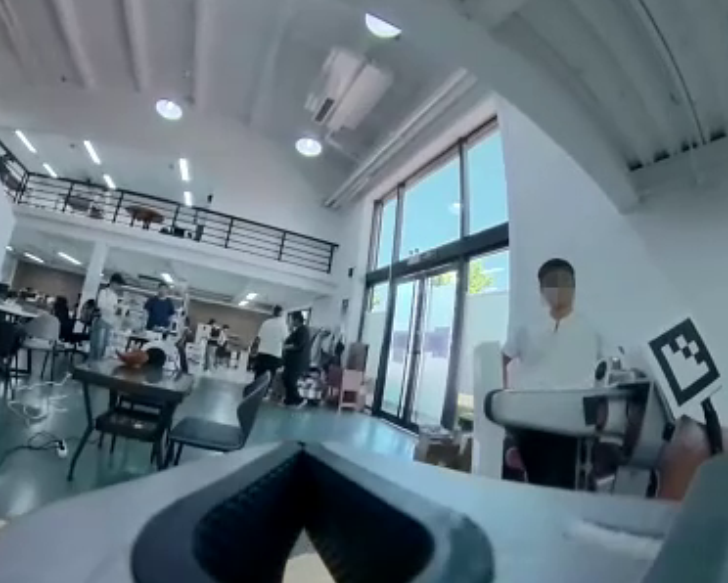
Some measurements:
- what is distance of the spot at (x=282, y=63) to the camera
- 432 centimetres
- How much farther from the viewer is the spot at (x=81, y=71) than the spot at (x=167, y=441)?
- 225 centimetres
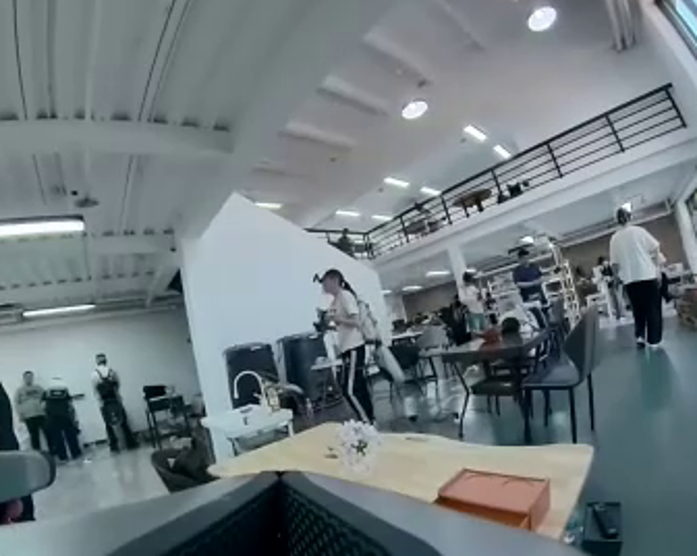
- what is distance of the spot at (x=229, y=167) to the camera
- 220 centimetres
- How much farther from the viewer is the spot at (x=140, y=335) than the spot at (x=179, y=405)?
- 112 centimetres
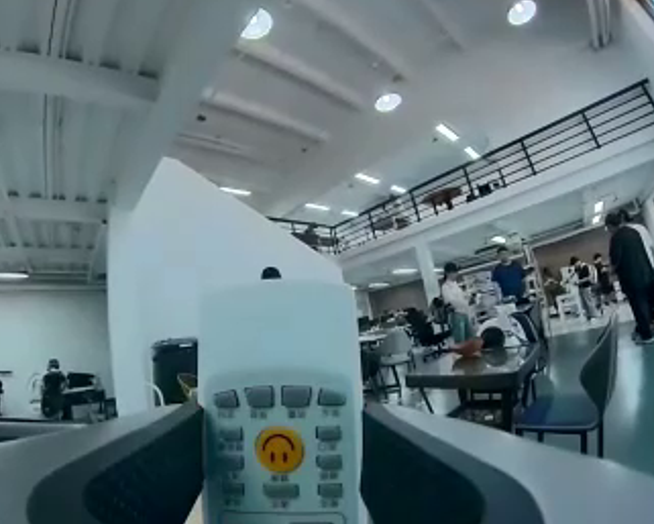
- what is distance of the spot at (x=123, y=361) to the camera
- 237 centimetres
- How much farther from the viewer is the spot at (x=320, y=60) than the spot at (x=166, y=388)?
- 278 centimetres
